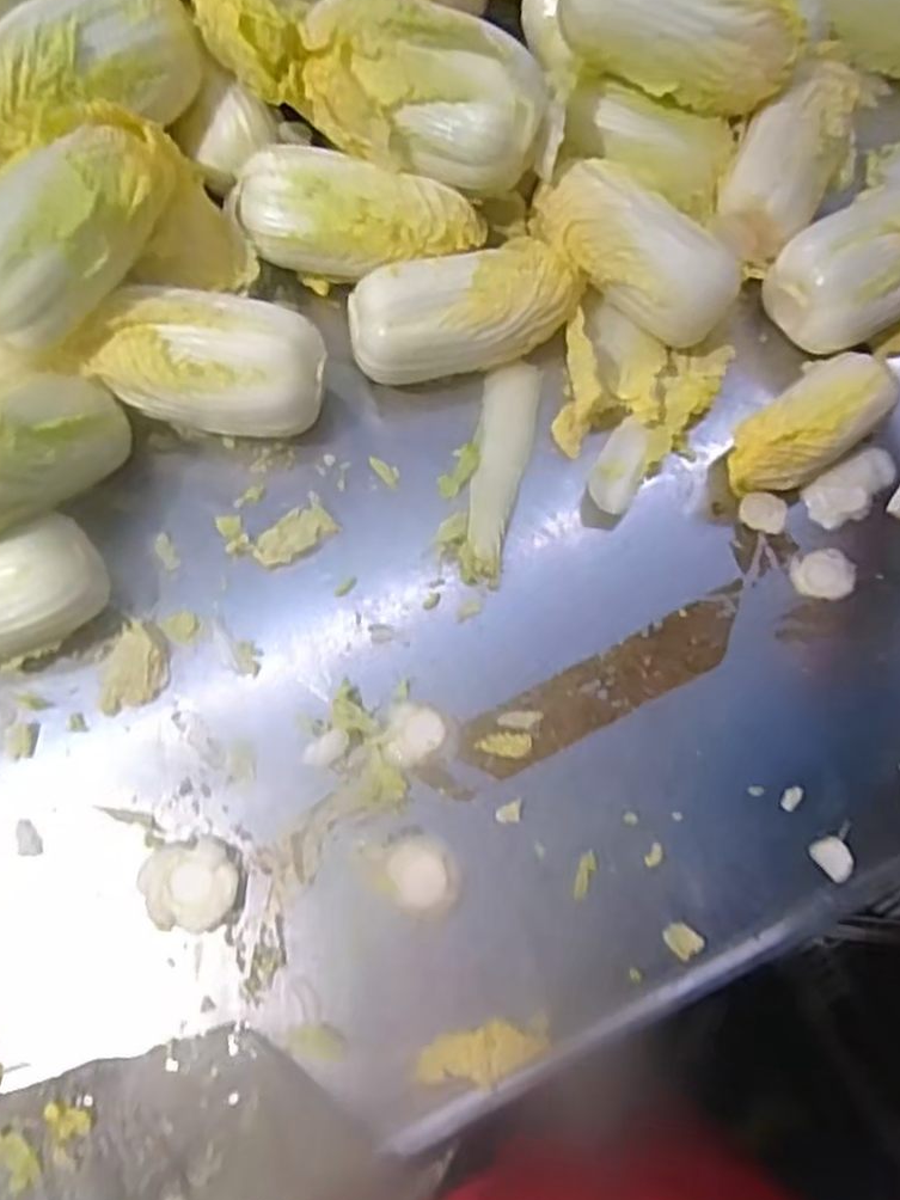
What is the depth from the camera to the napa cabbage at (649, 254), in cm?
52.2
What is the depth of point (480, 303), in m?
0.499
